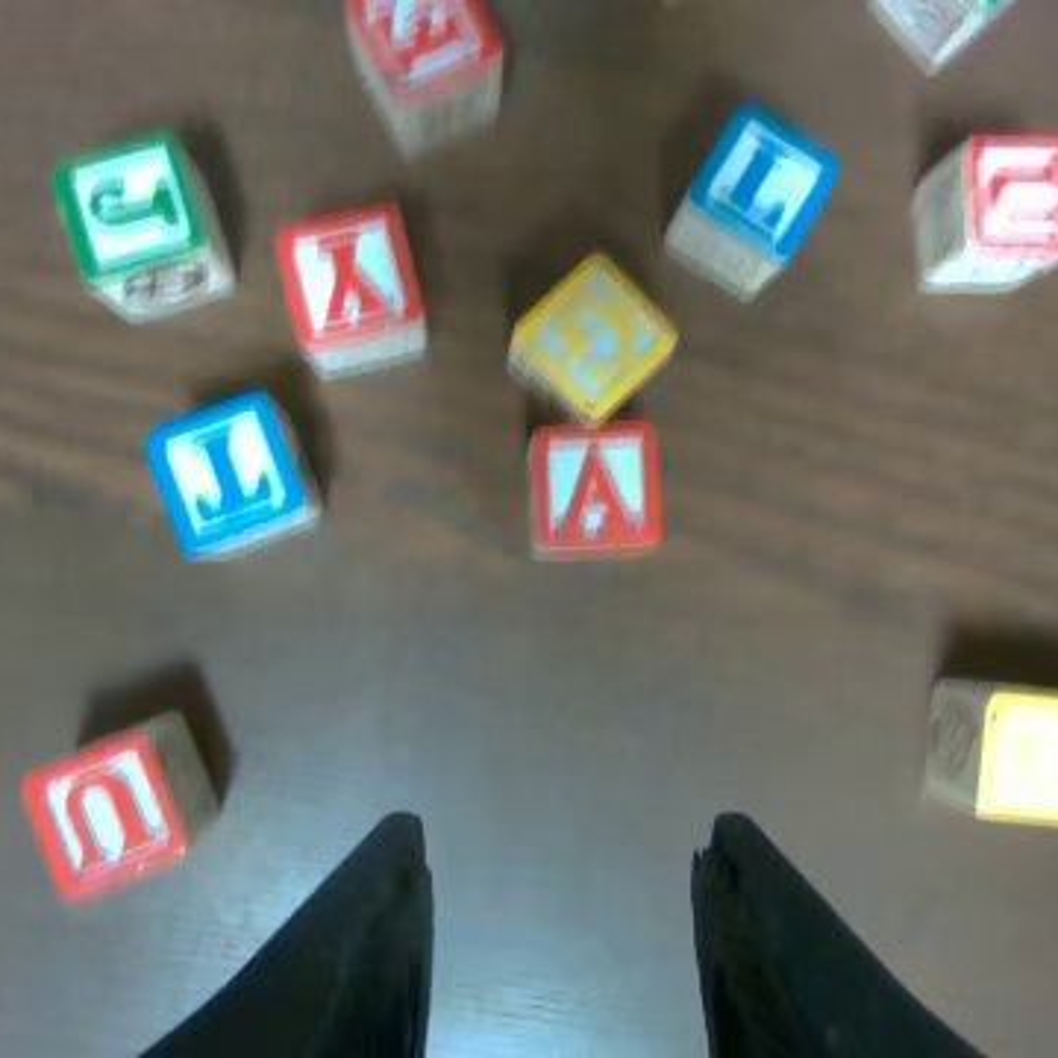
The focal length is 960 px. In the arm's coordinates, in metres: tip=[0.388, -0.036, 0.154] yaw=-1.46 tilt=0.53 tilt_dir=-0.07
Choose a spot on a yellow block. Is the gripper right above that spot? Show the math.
Yellow block: at (598, 336)
Going straight down, the gripper lands at: (484, 692)
Gap right in the image ~ 0.024 m
Gap up in the image ~ 0.090 m
Image right, in the arm's axes = (cos(yaw), sin(yaw)) = (cos(-1.46), sin(-1.46)) = (0.111, -0.994)
Image up, in the arm's axes = (-sin(yaw), cos(yaw)) = (0.994, 0.111)
Move = gap right * image right + gap up * image up = 0.024 * (0.111, -0.994) + 0.090 * (0.994, 0.111) = (0.092, -0.014) m
New position = tip + move = (0.388, -0.036) + (0.092, -0.014) = (0.480, -0.050) m
Distance to move = sqrt(0.092**2 + (-0.014)**2) = 0.093 m
Lined up (within 0.02 m)? 0.093 >= 0.02, so no
